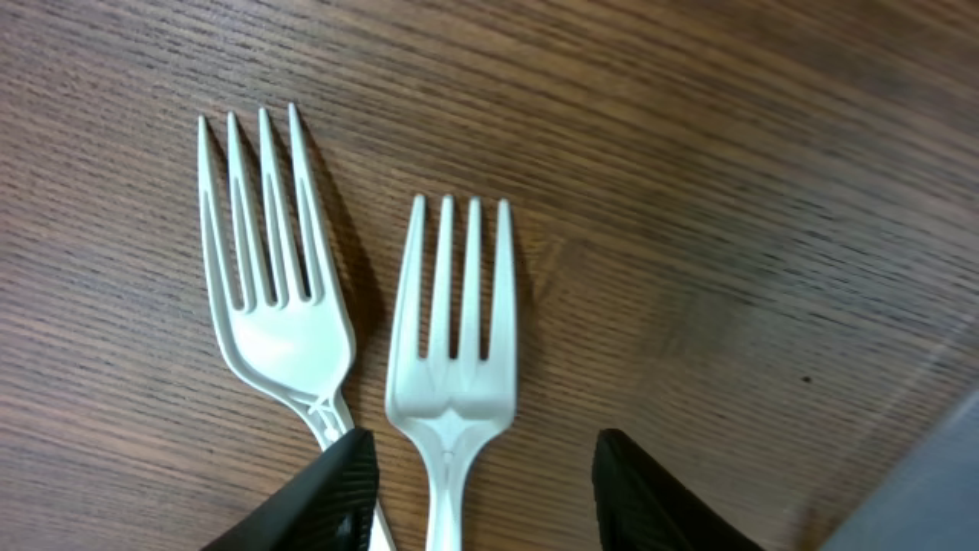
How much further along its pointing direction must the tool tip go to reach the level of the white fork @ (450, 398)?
Still 0.020 m.
